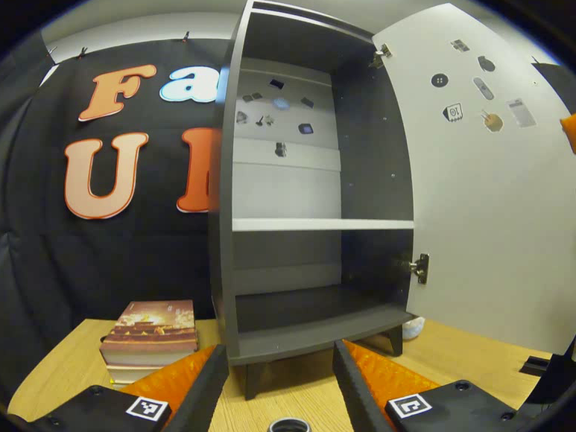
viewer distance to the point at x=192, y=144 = 26.1 inches
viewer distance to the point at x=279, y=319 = 16.1 inches
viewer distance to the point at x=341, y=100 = 26.4 inches
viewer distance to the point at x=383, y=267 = 19.1 inches
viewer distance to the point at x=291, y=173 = 24.9 inches
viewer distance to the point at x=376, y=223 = 14.1 inches
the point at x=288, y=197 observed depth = 24.6 inches
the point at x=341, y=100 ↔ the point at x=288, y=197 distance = 16.0 inches
